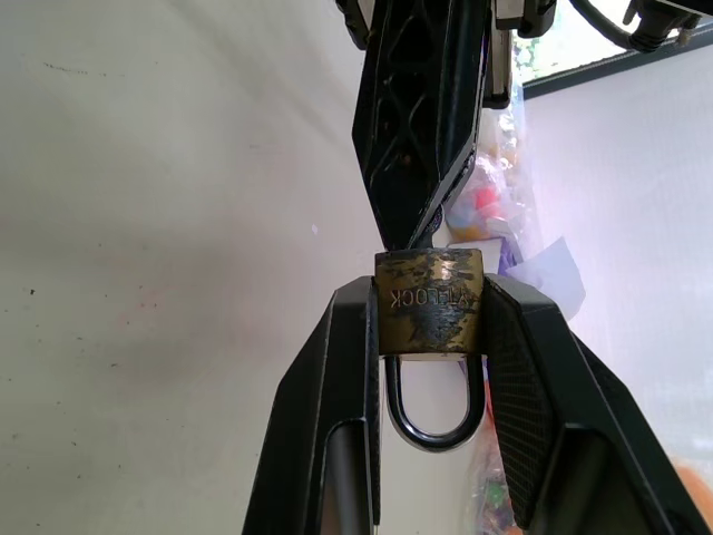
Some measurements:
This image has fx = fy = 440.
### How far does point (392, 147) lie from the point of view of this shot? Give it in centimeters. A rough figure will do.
I'd estimate 10 cm.

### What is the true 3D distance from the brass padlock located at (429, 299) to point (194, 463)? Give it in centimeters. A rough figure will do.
It's about 13 cm.

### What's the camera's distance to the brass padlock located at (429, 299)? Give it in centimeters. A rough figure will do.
Depth: 9 cm.

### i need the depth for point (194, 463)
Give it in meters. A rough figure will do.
Close to 0.17 m.

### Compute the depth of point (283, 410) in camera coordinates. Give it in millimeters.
Close to 62 mm.

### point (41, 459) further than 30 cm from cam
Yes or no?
no

